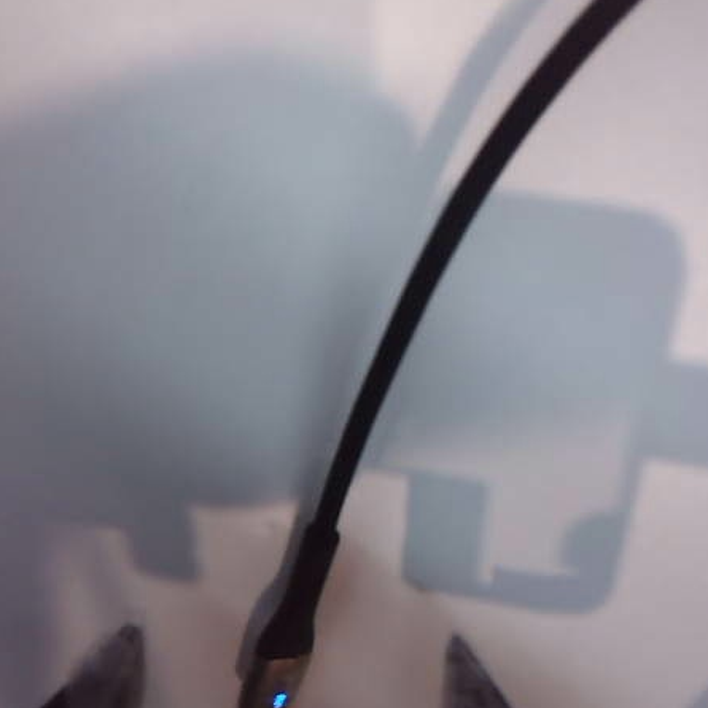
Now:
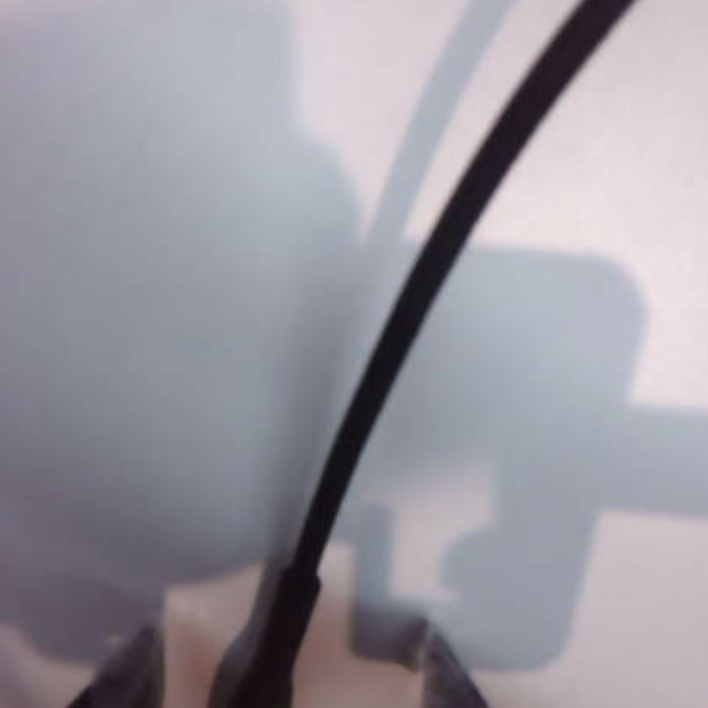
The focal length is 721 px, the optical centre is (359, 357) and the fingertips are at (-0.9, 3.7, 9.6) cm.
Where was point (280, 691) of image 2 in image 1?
[305, 630]
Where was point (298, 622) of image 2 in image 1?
[320, 568]
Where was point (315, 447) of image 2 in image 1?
[345, 406]
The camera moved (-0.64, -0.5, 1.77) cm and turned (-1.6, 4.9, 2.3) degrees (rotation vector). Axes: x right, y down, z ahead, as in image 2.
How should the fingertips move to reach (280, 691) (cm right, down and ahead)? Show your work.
Match in image 1: (305, 630)
Lens distortion: small
With the camera's turn undone = (305, 630) rotated by (1.6, -4.9, -2.3) degrees = (254, 613)
Parallax in y = 613 − 691 = -78 px
Pixels from centre = 613 − 357 = 256 px
Depth = (focal length × move down − pixels from centre × move ahead) / parallax = (721 × (-0.5) − 256 × 1.77) / (-78) = (-360.5 − 453.12) / (-78) = -813.62 / (-78) = 10.4 cm
Right of the camera = (x − centre x) × depth / focal length = (280 − 359) × 10.4 / 721 = -1.1 cm
Down from the camera = (y − centre y) × depth / focal length = (691 − 357) × 10.4 / 721 = 4.8 cm
From the fingertips = (right, down, depth) − fingertips = (-1.1, 4.8, 10.4) − (-0.9, 3.7, 9.6) = (-0.2, 1.1, 0.8) cm
Between the fingers? maybe
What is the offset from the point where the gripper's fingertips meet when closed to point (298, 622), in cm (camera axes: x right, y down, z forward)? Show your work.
Match in image 1: (320, 568)
Lens distortion: small
With the camera's turn undone = (320, 568) rotated by (1.6, -4.9, -2.3) degrees = (266, 550)
Parallax in y = 550 − 622 = -72 px
Pixels from centre = 550 − 357 = 193 px
Depth = (focal length × move down − pixels from centre × move ahead) / parallax = (721 × (-0.5) − 193 × 1.77) / (-72) = (-360.5 − 341.61) / (-72) = -702.11 / (-72) = 9.8 cm
Right of the camera = (x − centre x) × depth / focal length = (298 − 359) × 9.8 / 721 = -0.8 cm
Down from the camera = (y − centre y) × depth / focal length = (622 − 357) × 9.8 / 721 = 3.6 cm
From the fingertips = (right, down, depth) − fingertips = (-0.8, 3.6, 9.8) − (-0.9, 3.7, 9.6) = (0.1, -0.1, 0.2) cm
Between the fingers? yes
